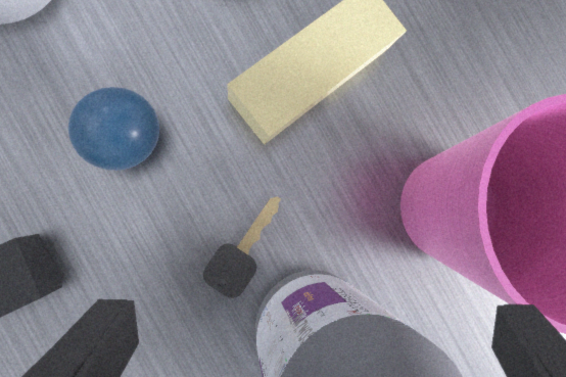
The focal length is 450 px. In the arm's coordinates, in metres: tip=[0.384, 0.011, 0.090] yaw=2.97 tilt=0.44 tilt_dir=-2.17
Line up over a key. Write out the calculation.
Key: at (238, 257)
Going straight down, the gripper lands at: (274, 264)
Gap right in the picture ≈ -0.019 m
Gap up in the picture ≈ 0.005 m
Picture right, in the arm's axes = (cos(yaw), sin(yaw)) = (cos(2.97), sin(2.97)) = (-0.985, 0.171)
Picture up, in the arm's axes = (-sin(yaw), cos(yaw)) = (-0.171, -0.985)
Move = gap right × picture right + gap up × picture up = -0.019 × (-0.985, 0.171) + 0.005 × (-0.171, -0.985) = (0.018, -0.008) m
Target = tip + move = (0.384, 0.011) + (0.018, -0.008) = (0.402, 0.003) m
Length of the move = √(0.018² + (-0.008)²) = 0.01970 m
Lined up before the move (within 0.02 m)? 0.01970 < 0.02, so yes
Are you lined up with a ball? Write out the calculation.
Ball: at (113, 128)
Going straight down, the gripper lands at: (274, 264)
Gap right in the picture ≈ -0.076 m
Gap up in the picture ≈ 0.065 m
Picture right, in the arm's axes = (cos(yaw), sin(yaw)) = (cos(2.97), sin(2.97)) = (-0.985, 0.171)
Picture up, in the arm's axes = (-sin(yaw), cos(yaw)) = (-0.171, -0.985)
Move = gap right × picture right + gap up × picture up = -0.076 × (-0.985, 0.171) + 0.065 × (-0.171, -0.985) = (0.064, -0.077) m
Target = tip + move = (0.384, 0.011) + (0.064, -0.077) = (0.448, -0.066) m
Length of the move = √(0.064² + (-0.077)²) = 0.100 m
Lined up (within 0.02 m)? 0.100 ≥ 0.02, so no
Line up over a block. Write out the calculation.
Block: at (314, 62)
Going straight down, the gripper lands at: (274, 264)
Gap right in the picture ≈ 0.015 m
Gap up in the picture ≈ 0.103 m
Picture right, in the arm's axes = (cos(yaw), sin(yaw)) = (cos(2.97), sin(2.97)) = (-0.985, 0.171)
Picture up, in the arm's axes = (-sin(yaw), cos(yaw)) = (-0.171, -0.985)
Move = gap right × picture right + gap up × picture up = 0.015 × (-0.985, 0.171) + 0.103 × (-0.171, -0.985) = (-0.032, -0.099) m
Target = tip + move = (0.384, 0.011) + (-0.032, -0.099) = (0.352, -0.088) m
Length of the move = √((-0.032)² + (-0.099)²) = 0.104 m
Lined up before the move (within 0.02 m)? 0.104 ≥ 0.02, so no
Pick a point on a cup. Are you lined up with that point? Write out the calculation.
Cup: at (540, 211)
Going straight down, the gripper lands at: (274, 264)
Gap right in the picture ≈ 0.134 m
Gap up in the picture ≈ 0.030 m
Picture right, in the arm's axes = (cos(yaw), sin(yaw)) = (cos(2.97), sin(2.97)) = (-0.985, 0.171)
Picture up, in the arm's axes = (-sin(yaw), cos(yaw)) = (-0.171, -0.985)
Move = gap right × picture right + gap up × picture up = 0.134 × (-0.985, 0.171) + 0.030 × (-0.171, -0.985) = (-0.137, -0.007) m
Target = tip + move = (0.384, 0.011) + (-0.137, -0.007) = (0.247, 0.004) m
Length of the move = √((-0.137)² + (-0.007)²) = 0.137 m
Lined up (within 0.02 m)? 0.137 ≥ 0.02, so no
